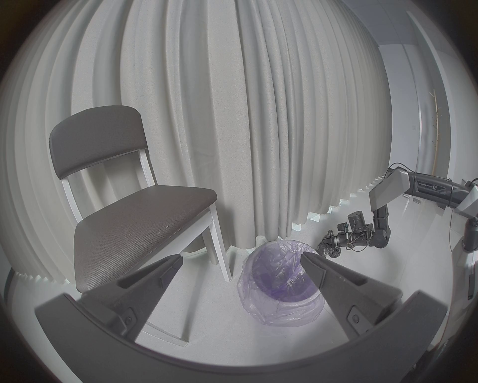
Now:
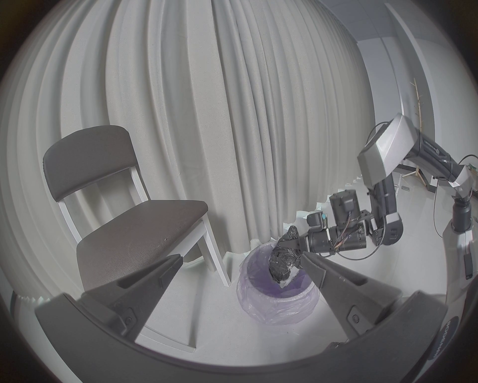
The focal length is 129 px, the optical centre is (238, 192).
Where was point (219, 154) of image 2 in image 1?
[234, 143]
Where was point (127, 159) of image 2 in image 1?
[137, 141]
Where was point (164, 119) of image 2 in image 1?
[178, 101]
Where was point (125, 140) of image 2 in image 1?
[136, 122]
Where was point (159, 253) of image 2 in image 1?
[159, 241]
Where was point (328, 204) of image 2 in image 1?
[339, 208]
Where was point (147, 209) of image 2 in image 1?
[153, 194]
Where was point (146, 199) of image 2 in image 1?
[152, 183]
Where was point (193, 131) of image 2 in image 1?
[208, 116]
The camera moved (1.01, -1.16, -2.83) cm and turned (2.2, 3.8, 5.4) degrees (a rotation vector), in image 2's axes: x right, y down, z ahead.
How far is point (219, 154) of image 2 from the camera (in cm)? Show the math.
Match in image 1: (234, 143)
Lens distortion: small
Without the rotation = (234, 143) rotated by (-2.2, -3.8, -5.4) degrees = (221, 149)
Parallax in y = 149 - 154 = -5 px, too small to triangulate
Depth ~ 52.3 cm
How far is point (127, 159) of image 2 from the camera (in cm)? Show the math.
Match in image 1: (137, 141)
Lens distortion: too large to triangulate
Depth ~ 43.6 cm
